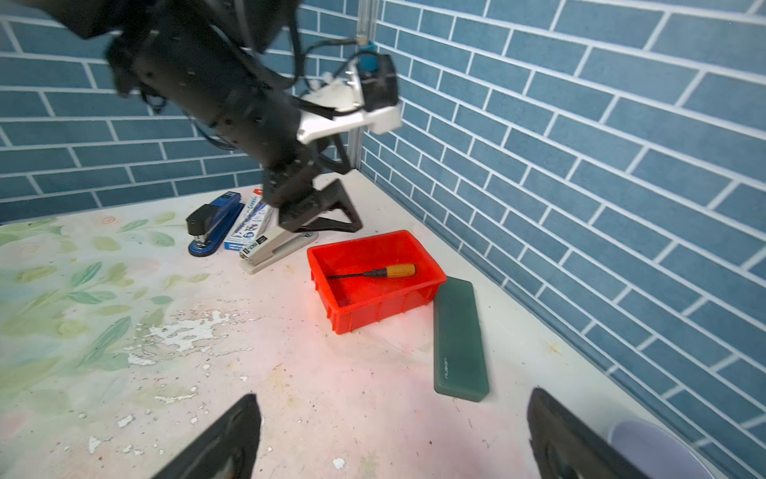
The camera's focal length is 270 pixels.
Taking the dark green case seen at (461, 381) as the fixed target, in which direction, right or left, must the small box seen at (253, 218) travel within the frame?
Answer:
right
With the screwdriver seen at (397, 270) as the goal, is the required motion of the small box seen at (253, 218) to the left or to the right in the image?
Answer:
right
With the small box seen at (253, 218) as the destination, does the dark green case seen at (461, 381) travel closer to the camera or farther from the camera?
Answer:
farther
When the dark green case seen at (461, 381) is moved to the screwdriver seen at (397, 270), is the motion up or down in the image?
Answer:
up
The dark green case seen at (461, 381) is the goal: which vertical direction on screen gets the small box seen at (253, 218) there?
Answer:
down
